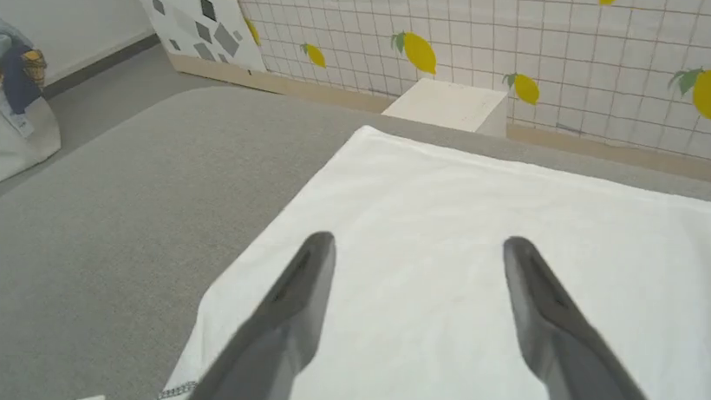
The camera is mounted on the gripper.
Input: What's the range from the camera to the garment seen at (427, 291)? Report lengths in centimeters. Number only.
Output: 27.5
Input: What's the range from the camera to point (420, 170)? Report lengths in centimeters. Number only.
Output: 37.7
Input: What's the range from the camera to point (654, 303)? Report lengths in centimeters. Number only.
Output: 23.4
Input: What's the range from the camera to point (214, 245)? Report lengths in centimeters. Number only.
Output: 36.0
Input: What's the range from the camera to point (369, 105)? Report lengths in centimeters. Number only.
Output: 119.6
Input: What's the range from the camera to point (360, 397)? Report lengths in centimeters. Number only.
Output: 23.3
